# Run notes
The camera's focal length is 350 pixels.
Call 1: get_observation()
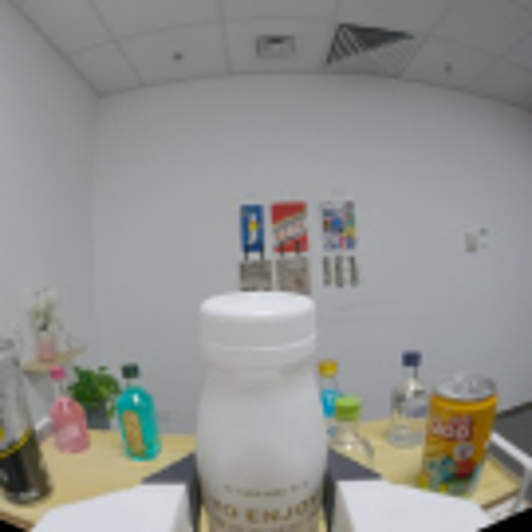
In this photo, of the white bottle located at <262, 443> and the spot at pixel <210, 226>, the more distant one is the spot at pixel <210, 226>.
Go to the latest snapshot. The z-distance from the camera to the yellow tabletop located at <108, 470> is 266 mm.
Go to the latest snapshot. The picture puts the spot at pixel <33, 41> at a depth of 1108 mm.
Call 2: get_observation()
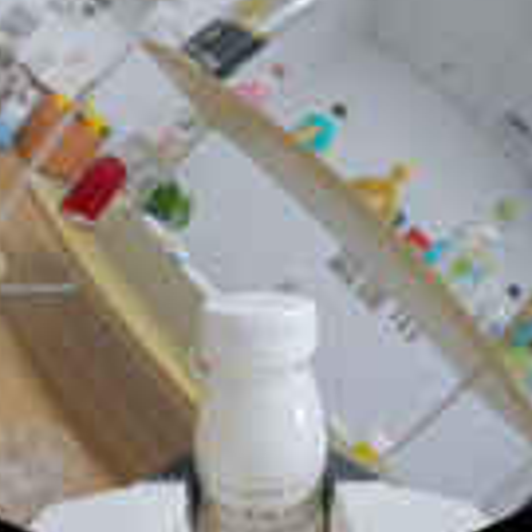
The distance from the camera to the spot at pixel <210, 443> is 87 mm.
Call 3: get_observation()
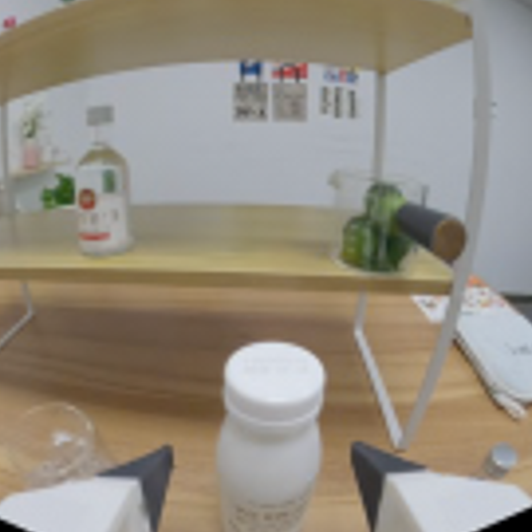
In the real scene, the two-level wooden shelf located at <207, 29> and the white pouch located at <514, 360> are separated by 468 mm, point to point.
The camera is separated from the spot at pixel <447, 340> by 204 mm.
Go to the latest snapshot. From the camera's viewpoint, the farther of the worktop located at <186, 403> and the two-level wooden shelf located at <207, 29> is the worktop.
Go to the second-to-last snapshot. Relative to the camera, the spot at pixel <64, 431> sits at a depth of 267 mm.
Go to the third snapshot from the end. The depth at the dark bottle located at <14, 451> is 183 mm.
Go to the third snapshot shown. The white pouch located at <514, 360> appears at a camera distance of 331 mm.
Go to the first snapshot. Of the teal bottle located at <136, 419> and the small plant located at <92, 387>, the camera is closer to the teal bottle.
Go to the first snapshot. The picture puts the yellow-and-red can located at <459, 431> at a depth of 188 mm.
